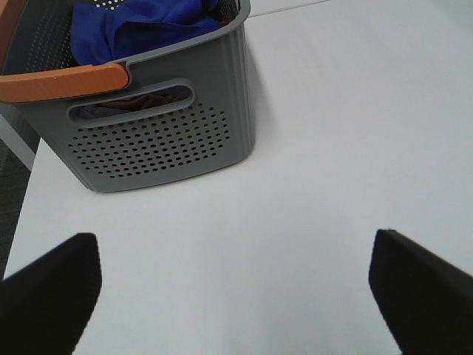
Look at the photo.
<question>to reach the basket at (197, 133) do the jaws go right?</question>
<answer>no</answer>
